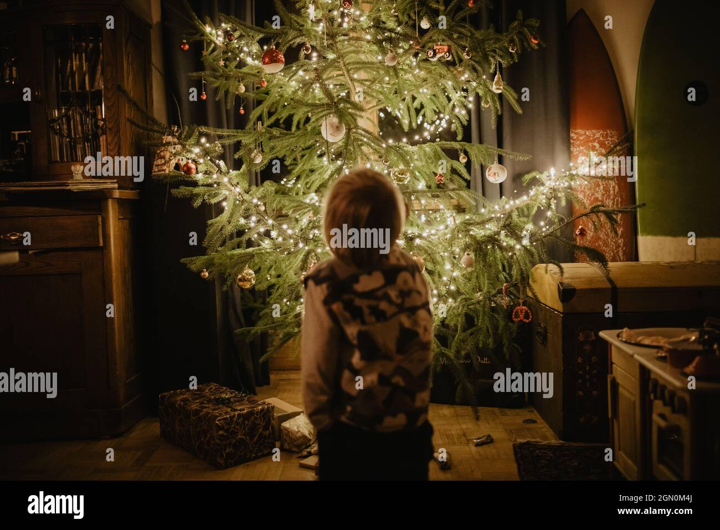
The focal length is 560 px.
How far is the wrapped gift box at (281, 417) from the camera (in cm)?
273.4
